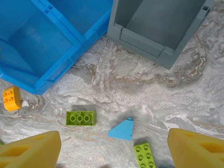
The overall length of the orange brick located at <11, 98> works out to 61 mm.
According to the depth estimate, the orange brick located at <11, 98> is 338 mm from the camera.
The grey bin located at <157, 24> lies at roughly 330 mm from the camera.
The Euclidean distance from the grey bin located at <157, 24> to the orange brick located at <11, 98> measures 406 mm.
